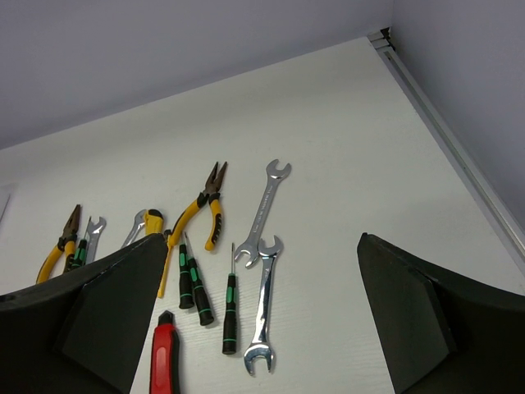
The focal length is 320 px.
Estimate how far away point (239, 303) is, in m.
0.408
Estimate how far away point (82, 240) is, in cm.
51.8
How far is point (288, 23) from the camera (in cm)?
62.9
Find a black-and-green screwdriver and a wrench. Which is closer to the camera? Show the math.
Black-and-green screwdriver: pixel (230, 318), depth ≈ 38.9 cm
Wrench: pixel (276, 176), depth ≈ 50.2 cm
Comparison: 38.9 < 50.2
Closer to the camera: black-and-green screwdriver
